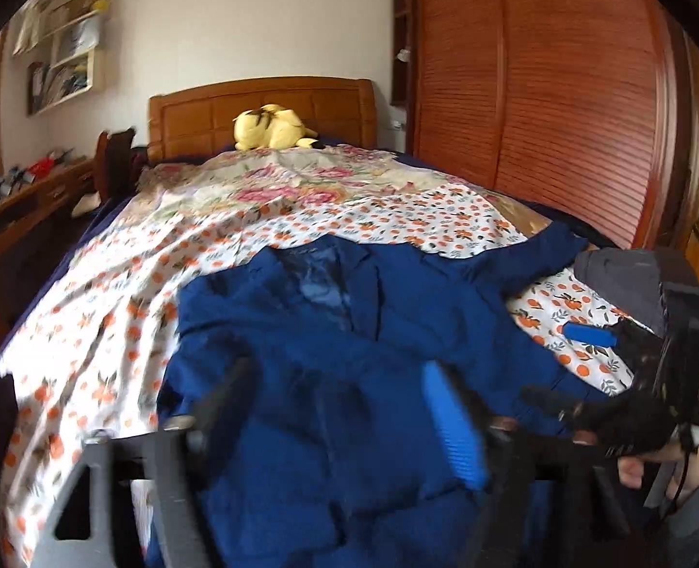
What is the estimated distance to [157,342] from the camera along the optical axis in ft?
1.020

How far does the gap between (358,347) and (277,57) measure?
1.805m

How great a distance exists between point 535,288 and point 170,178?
139.4cm

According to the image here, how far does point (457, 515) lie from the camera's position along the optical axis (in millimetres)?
154

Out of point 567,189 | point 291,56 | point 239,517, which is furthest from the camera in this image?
point 291,56

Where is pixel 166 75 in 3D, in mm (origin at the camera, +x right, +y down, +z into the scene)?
(-1042, -1214, 1159)

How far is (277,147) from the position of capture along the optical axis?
4.445 ft

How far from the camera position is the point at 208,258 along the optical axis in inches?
20.09

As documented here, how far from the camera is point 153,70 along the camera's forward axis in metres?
1.106

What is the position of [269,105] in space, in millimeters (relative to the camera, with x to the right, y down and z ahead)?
(-409, -932, 1317)

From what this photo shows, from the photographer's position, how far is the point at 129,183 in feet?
3.272

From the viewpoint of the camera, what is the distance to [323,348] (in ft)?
1.062

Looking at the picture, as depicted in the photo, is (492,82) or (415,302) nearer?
(415,302)

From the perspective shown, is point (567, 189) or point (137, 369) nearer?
point (137, 369)

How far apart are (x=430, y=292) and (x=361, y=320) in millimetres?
119

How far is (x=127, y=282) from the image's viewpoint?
0.416 m

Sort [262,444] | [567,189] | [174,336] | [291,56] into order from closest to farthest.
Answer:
[262,444]
[174,336]
[567,189]
[291,56]

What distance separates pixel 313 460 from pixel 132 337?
28.7 cm

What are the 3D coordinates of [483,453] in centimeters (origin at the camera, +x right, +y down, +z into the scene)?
(3.6, 4.4, 6.4)

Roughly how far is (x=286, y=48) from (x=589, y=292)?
188.1cm

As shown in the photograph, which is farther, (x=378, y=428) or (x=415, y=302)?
(x=415, y=302)

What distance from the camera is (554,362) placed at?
28.3 cm

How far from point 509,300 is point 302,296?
32.1cm
